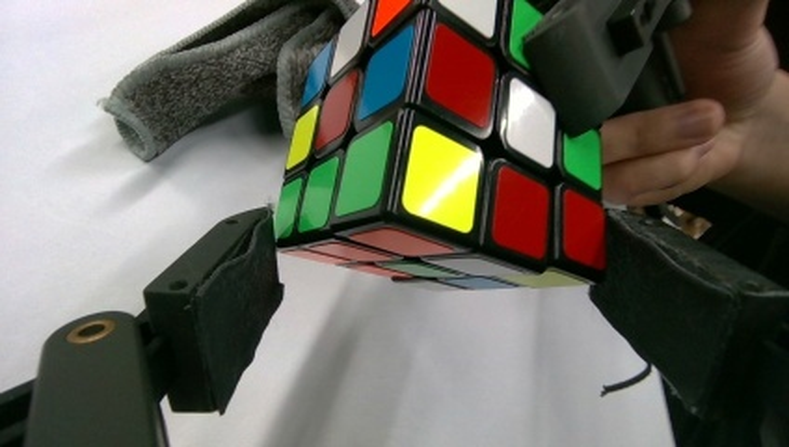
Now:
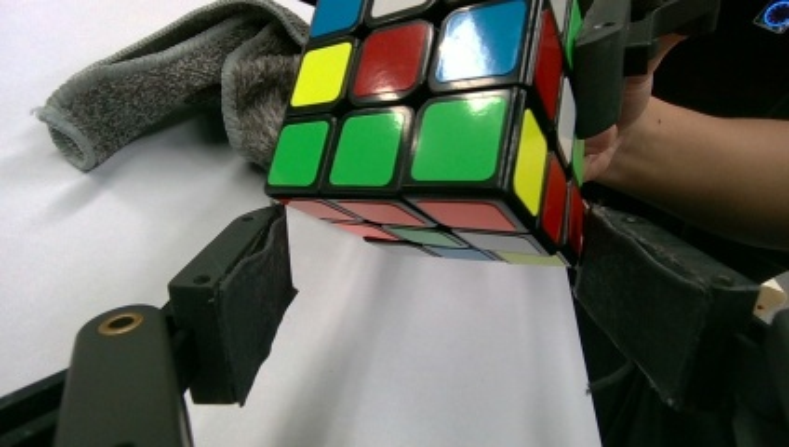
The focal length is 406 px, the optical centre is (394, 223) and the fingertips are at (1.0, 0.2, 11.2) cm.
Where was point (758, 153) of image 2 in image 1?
out of view
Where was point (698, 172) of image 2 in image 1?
out of view
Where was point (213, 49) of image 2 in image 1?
[269, 37]
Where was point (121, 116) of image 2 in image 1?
[181, 106]
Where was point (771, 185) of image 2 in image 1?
out of view
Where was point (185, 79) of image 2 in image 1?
[241, 68]
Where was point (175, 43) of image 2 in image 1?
[233, 32]
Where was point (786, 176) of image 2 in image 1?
out of view
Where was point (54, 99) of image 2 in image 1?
[119, 90]
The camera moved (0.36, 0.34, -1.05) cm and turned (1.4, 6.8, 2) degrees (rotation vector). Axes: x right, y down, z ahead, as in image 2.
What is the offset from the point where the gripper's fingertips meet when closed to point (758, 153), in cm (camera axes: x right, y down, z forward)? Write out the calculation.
Match in image 1: out of view, so can't triangulate
Estimated depth ~ 24.1 cm
Right of the camera ~ 21.9 cm
Down from the camera ~ -4.2 cm
Offset = (right, down, depth) - fingertips = (21.9, -4.2, 24.1) - (1.0, 0.2, 11.2) = (20.9, -4.4, 12.9) cm
Would closing now pinch that exact spot? no
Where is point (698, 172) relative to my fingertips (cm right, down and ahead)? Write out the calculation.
Match in image 1: out of view, so can't triangulate
Estimated depth ~ 24.1 cm
Right of the camera ~ 18.3 cm
Down from the camera ~ -3.1 cm
Offset = (right, down, depth) - fingertips = (18.3, -3.1, 24.1) - (1.0, 0.2, 11.2) = (17.3, -3.3, 12.9) cm
Would closing now pinch that exact spot? no
